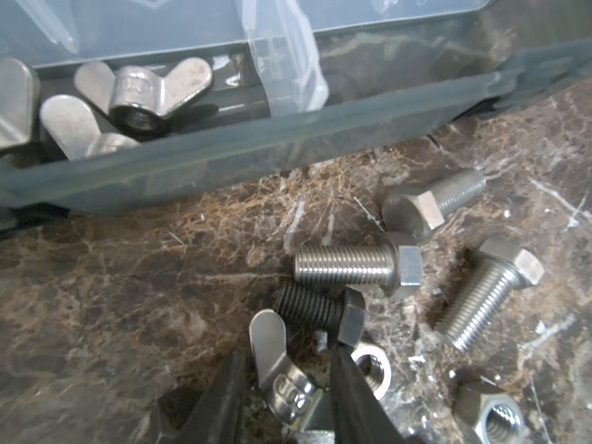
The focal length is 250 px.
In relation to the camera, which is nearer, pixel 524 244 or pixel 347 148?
pixel 347 148

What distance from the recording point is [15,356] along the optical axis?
0.09m

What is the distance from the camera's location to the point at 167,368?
97 mm

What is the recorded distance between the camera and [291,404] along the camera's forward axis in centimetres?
9.0

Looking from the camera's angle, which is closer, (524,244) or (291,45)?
(291,45)

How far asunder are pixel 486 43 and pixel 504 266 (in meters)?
0.13

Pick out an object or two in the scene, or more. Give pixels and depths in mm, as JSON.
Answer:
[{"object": "wing nut", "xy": [281, 380], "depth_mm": 93}, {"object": "black screw", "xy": [314, 311], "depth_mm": 97}, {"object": "hex nut", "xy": [372, 369], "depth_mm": 110}]

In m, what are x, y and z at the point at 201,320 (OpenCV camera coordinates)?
(-0.039, 0.038, 0.102)

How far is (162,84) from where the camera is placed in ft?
0.30

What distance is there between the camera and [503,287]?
0.374 ft

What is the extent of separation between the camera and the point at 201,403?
0.221 ft

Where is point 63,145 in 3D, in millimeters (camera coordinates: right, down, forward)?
(-81, -25, 84)

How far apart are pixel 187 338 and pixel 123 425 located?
0.04 m

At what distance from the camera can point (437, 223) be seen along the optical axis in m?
0.10

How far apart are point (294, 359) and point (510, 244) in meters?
0.11

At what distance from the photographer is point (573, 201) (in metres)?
0.15

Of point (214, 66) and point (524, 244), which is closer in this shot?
point (214, 66)
